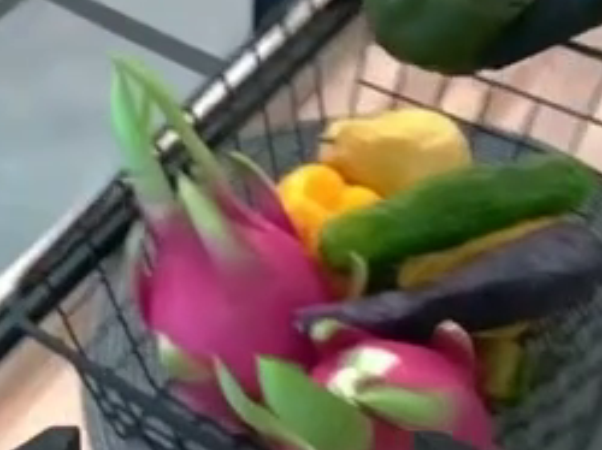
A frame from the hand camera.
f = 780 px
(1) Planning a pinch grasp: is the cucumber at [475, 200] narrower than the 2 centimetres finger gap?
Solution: No
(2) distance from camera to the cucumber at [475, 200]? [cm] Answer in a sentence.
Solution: The cucumber at [475, 200] lies at roughly 37.8 centimetres from the camera.
